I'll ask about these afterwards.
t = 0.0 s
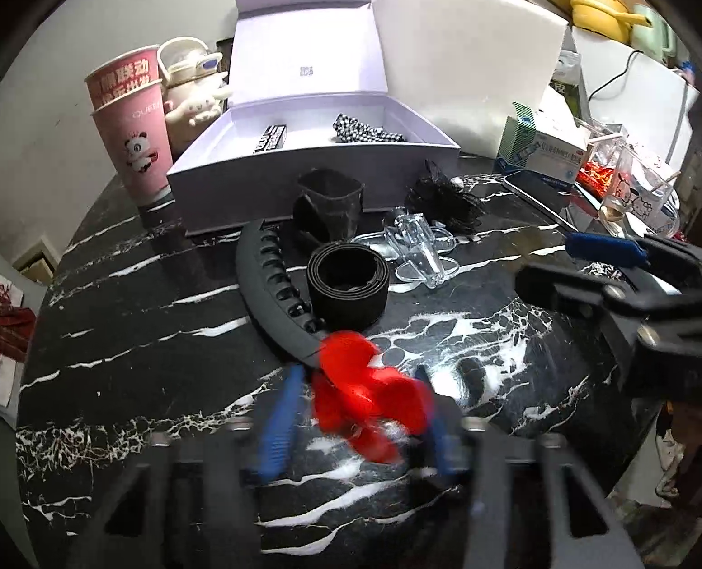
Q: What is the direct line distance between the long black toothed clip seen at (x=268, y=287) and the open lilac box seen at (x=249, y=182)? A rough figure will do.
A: My estimate is 88 millimetres.
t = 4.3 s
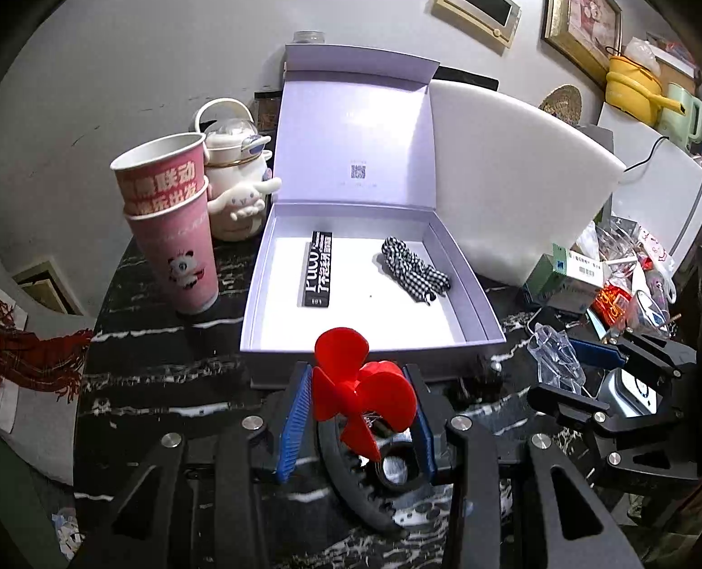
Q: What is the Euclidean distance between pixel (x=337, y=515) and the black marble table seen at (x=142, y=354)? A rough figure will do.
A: Roughly 242 millimetres in a straight line.
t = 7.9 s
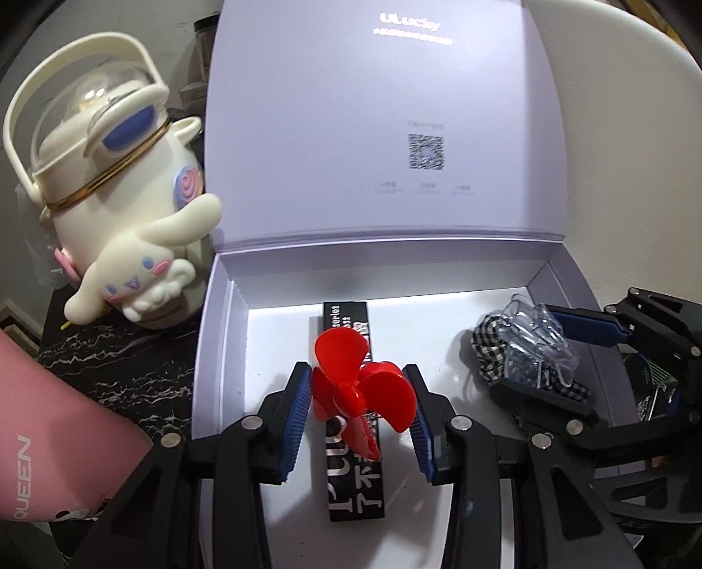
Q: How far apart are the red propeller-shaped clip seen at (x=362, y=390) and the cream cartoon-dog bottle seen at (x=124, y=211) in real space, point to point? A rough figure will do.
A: ~123 millimetres
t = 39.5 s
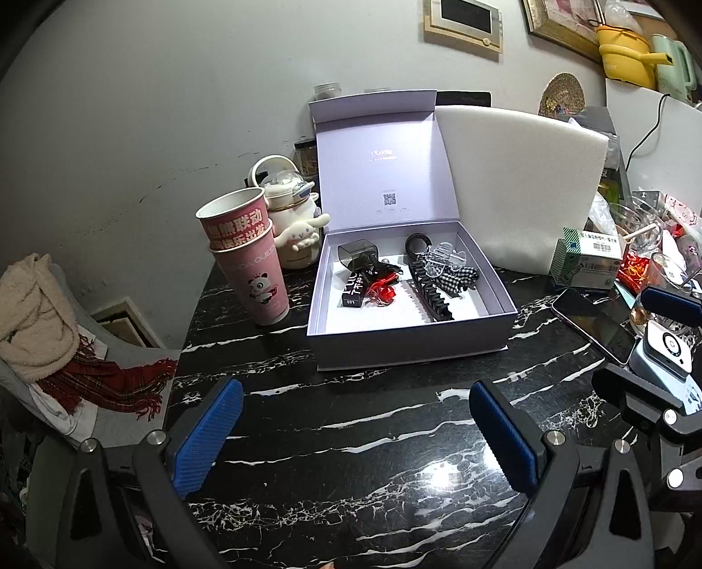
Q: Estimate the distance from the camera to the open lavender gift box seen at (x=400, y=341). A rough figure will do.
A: I'd estimate 273 millimetres.
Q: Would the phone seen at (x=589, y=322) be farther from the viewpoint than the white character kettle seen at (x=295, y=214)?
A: Nope.
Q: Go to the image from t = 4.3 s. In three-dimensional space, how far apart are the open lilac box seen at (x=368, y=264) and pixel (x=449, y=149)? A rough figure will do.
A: Straight line: 205 millimetres.
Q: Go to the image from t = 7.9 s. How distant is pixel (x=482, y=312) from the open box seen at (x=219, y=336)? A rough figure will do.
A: My estimate is 167 millimetres.
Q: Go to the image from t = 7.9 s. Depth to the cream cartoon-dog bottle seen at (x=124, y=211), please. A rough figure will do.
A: I'd estimate 86 millimetres.
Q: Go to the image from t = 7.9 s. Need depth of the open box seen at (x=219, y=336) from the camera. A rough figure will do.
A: The open box seen at (x=219, y=336) sits about 121 millimetres away.
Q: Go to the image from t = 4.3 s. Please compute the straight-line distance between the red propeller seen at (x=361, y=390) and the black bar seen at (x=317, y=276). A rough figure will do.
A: My estimate is 216 millimetres.
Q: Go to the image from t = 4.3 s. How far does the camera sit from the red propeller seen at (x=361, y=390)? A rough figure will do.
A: I'd estimate 95 millimetres.
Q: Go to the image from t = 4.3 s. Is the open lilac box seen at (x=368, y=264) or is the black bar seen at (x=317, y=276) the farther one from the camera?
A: Farther: the open lilac box
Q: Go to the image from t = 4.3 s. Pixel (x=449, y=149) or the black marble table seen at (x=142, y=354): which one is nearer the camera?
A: The black marble table seen at (x=142, y=354) is the nearer one.
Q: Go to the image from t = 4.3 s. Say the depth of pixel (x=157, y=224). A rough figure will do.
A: Close to 179 millimetres.
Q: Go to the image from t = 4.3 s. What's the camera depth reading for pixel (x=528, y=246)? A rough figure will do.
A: 324 millimetres, roughly.
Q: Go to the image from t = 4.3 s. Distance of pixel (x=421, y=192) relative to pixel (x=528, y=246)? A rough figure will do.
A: I get 169 millimetres.
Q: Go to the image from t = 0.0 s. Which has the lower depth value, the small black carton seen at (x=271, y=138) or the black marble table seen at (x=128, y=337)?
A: It looks like the black marble table is nearer.
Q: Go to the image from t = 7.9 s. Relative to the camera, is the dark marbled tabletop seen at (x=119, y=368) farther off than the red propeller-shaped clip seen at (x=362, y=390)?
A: Yep.
